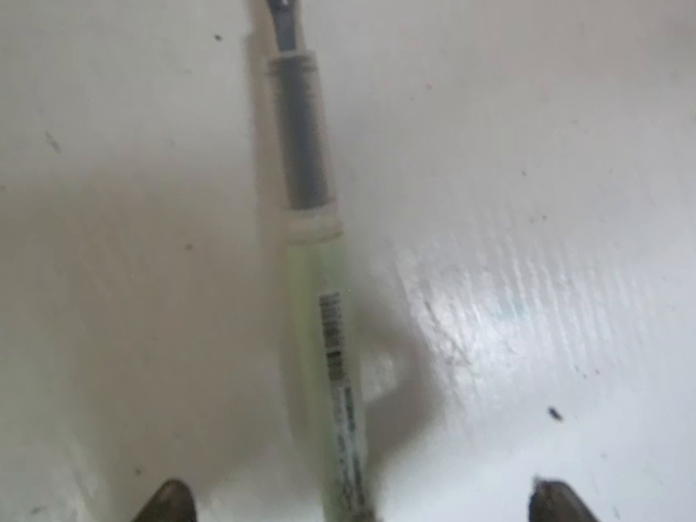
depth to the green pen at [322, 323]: 11.4 cm
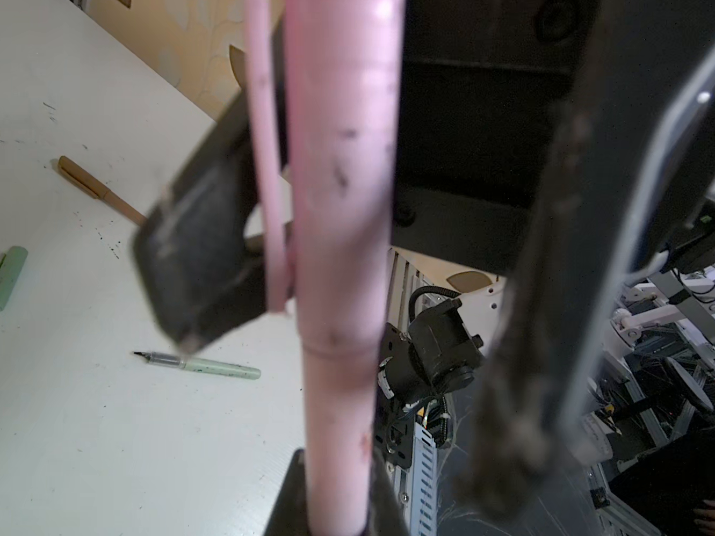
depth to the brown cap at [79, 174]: 37.6 cm
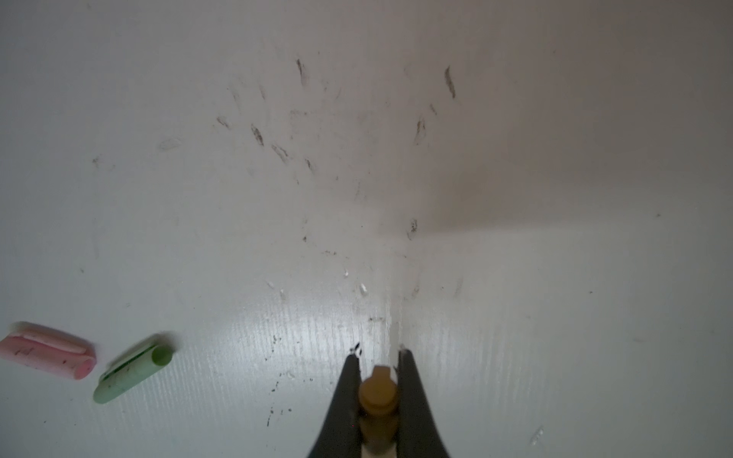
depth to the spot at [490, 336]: 14.5 cm
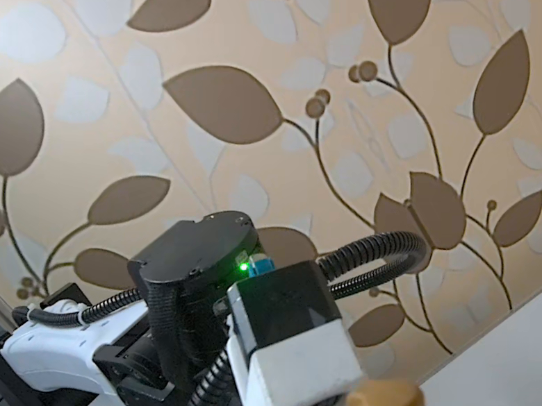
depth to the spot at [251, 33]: 67.4 cm
